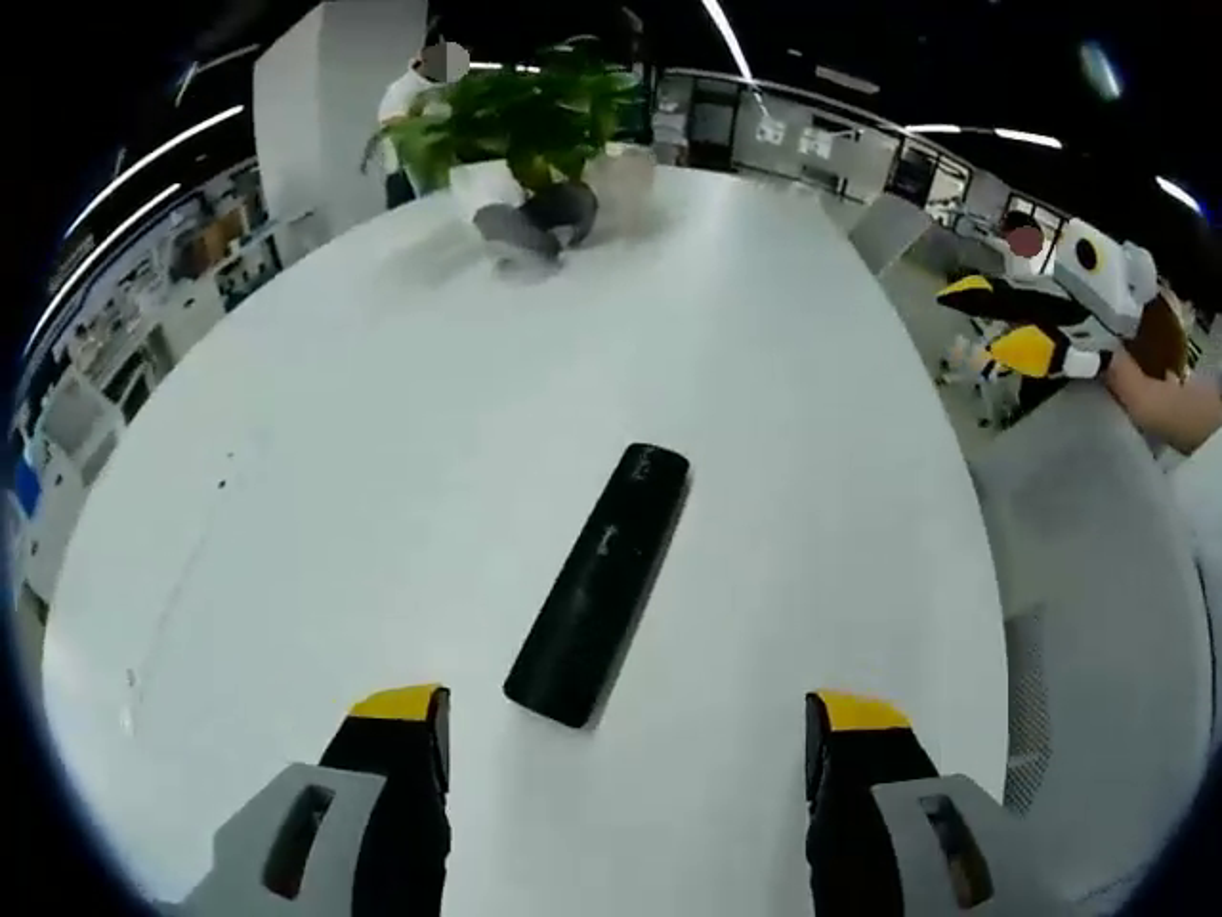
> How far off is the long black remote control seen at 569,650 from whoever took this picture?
16.1 cm from the camera.
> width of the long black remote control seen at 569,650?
I'd estimate 3.9 cm.
